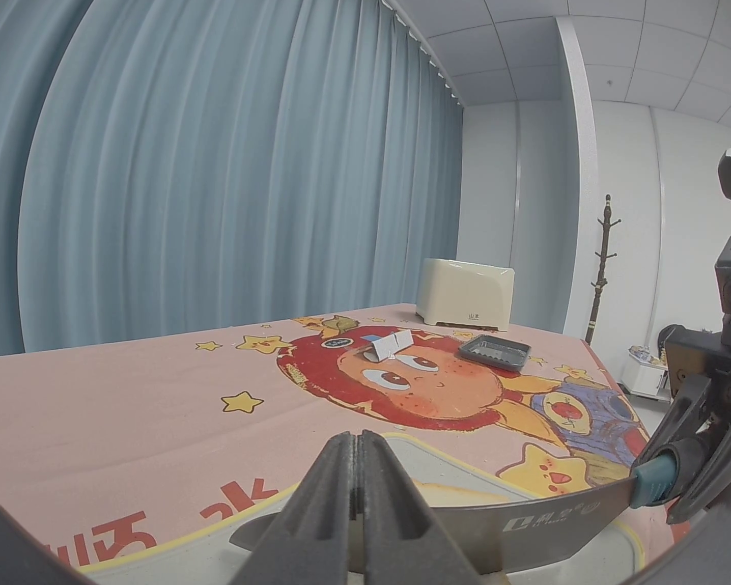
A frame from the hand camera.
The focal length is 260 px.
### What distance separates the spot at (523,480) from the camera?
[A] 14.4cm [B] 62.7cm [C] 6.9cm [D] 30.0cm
[A]

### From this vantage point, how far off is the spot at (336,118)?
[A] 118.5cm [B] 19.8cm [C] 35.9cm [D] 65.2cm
[A]

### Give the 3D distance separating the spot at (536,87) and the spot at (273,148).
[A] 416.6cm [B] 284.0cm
[B]

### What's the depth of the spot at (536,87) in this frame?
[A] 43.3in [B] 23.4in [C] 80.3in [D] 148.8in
[C]

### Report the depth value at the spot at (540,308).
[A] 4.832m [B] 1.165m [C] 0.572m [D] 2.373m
[D]

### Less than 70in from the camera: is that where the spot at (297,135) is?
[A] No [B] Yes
[B]

